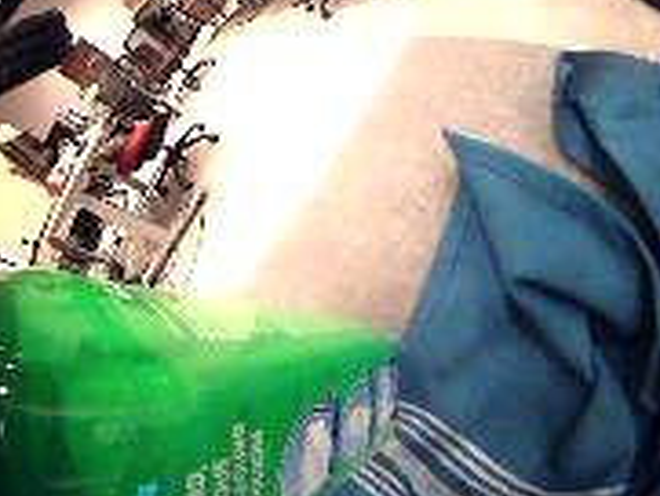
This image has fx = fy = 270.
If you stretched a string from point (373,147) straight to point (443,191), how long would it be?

Straight line: 8.6 centimetres.

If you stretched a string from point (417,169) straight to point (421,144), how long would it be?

Straight line: 2.5 centimetres.

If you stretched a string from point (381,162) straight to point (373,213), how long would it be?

Straight line: 5.0 centimetres.

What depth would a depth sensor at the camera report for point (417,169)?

Maybe 22.1 centimetres.

